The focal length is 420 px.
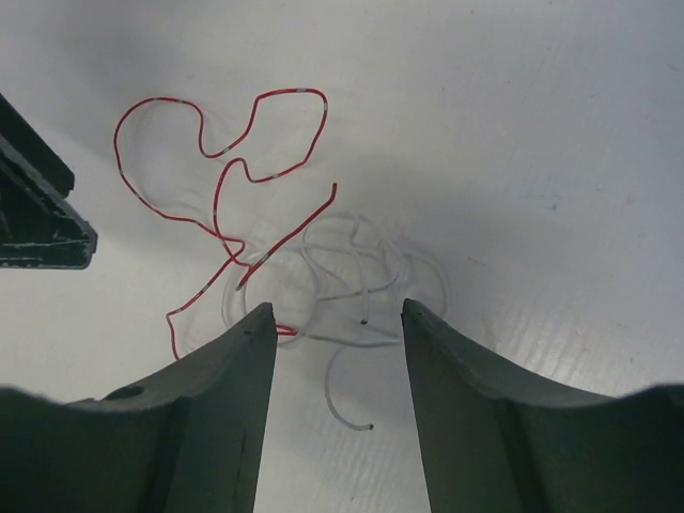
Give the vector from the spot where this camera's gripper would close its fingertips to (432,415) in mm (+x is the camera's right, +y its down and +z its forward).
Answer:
(24, 21, -45)

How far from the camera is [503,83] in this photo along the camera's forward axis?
17.9cm

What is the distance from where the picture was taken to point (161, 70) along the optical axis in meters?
0.221

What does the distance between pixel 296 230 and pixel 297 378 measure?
0.068 metres

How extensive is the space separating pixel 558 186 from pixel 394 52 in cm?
9.4

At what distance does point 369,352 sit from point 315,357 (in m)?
0.024

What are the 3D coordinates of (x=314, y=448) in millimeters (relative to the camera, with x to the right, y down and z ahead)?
(-13, 82, 183)

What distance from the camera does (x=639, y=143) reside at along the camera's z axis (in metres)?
0.164

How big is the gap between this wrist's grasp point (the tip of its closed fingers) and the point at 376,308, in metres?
0.037

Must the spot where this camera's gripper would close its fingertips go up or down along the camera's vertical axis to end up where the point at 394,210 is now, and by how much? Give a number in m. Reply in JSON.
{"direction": "up", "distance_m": 0.041}

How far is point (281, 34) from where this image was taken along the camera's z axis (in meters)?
0.206

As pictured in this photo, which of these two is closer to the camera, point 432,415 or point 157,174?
point 432,415

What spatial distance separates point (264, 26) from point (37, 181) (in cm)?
14.6

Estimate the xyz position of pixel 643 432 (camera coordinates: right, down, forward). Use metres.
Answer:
(0.026, 0.015, 0.036)

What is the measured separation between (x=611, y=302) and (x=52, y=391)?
10.61 inches

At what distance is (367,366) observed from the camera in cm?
18.1

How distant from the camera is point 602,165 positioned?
16.6 centimetres

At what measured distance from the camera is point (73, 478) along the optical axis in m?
0.044

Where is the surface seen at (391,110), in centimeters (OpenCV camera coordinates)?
(2.2, -6.9, 18.9)

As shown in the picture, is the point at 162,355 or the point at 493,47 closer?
the point at 493,47

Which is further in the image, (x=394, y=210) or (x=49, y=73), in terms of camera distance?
(x=49, y=73)

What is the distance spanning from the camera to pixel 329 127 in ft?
0.642

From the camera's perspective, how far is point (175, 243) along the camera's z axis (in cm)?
20.9

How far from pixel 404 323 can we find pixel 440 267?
3.6 cm

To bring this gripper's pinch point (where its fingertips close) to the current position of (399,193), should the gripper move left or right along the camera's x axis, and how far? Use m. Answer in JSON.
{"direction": "right", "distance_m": 0.026}

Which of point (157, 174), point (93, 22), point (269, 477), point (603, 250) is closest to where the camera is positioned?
point (603, 250)

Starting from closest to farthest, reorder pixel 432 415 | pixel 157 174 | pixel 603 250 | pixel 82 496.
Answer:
pixel 82 496, pixel 432 415, pixel 603 250, pixel 157 174
